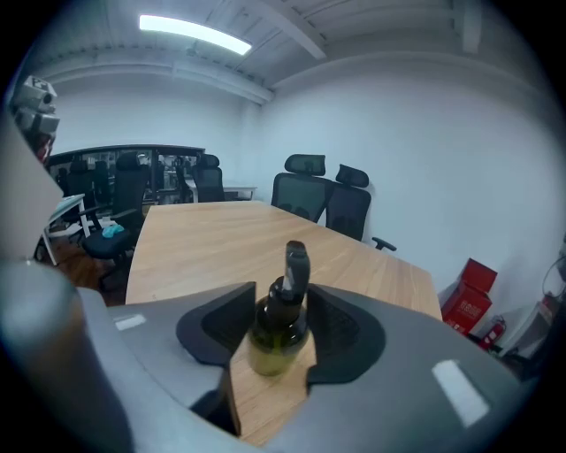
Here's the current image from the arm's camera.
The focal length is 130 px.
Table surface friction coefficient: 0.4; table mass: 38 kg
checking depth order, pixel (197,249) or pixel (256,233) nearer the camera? pixel (197,249)
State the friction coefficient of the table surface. The table surface's friction coefficient is 0.4.
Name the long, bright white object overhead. It is a ceiling light.
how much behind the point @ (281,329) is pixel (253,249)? around 0.273 meters
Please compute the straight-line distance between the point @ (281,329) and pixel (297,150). around 1.538 meters
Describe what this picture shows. A gripper holds a dark green glass object with a black top over a light wooden table in a white-walled room with black office chairs.
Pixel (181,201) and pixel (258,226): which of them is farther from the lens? pixel (181,201)
